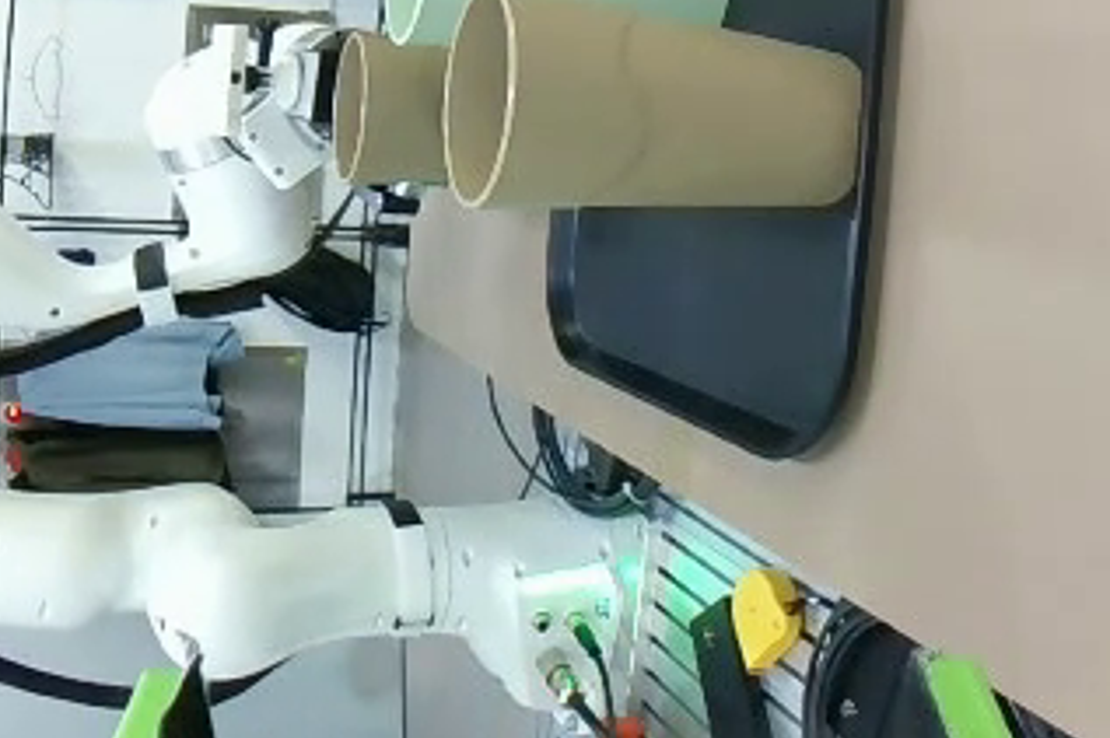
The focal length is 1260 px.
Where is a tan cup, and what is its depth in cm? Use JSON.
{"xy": [583, 103], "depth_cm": 44.0}
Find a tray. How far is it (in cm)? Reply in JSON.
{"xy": [709, 313], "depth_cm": 62.5}
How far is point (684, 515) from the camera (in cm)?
95.6
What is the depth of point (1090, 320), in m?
0.381
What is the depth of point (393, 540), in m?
1.023
